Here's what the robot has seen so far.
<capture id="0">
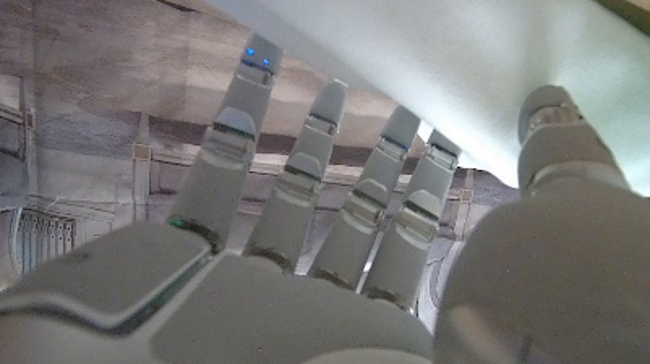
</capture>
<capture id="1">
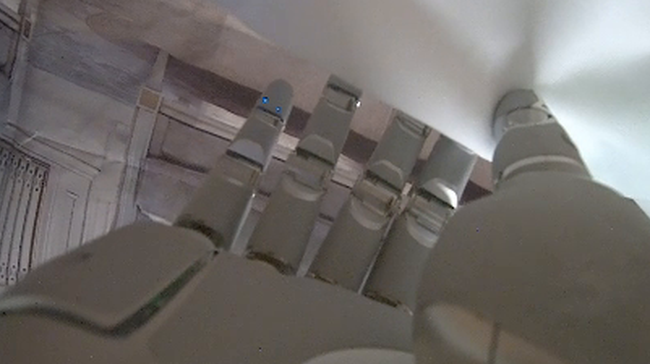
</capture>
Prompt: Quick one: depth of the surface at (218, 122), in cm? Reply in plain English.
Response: 48.1 centimetres from the camera.

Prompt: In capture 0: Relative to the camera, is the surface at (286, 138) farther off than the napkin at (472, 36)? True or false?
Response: True.

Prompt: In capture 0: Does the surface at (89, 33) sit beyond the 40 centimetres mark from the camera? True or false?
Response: True.

